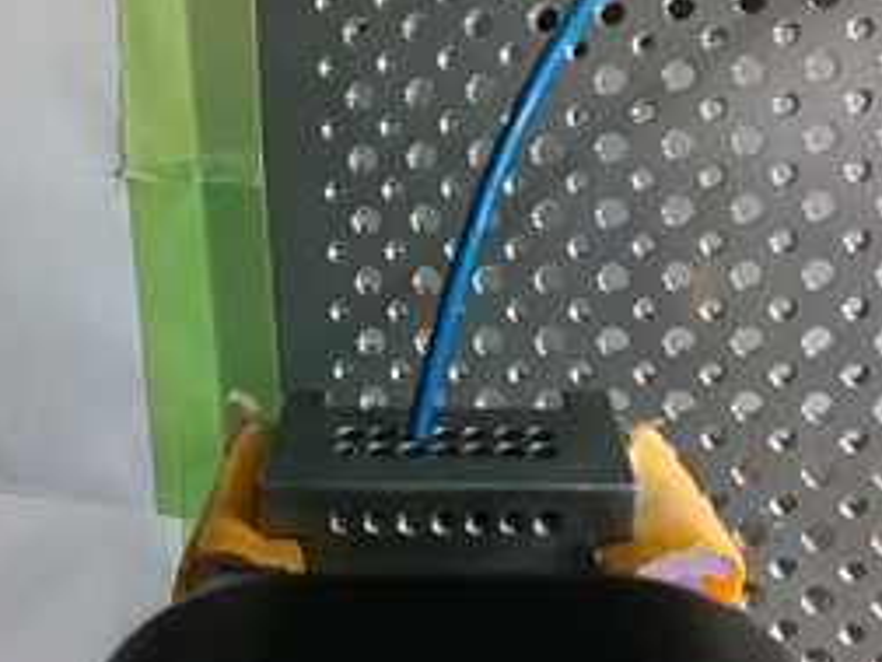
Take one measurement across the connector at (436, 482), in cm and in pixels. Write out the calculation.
Actual span: about 4.3 cm
Endpoints: (260, 480), (631, 485)
Span in the image = sqrt((631 - 260)^2 + (485 - 480)^2) = 371 px
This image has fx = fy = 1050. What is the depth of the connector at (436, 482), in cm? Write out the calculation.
Distance from the camera = focal length * actual span / span in the image = 1050 * 4.3 / 371 = 12.2 cm
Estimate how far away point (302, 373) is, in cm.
35.8
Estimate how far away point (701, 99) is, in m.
0.314
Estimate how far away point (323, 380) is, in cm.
35.7
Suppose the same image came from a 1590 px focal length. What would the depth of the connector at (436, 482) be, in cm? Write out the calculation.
Distance from the camera = focal length * actual span / span in the image = 1590 * 4.3 / 371 = 18.4 cm
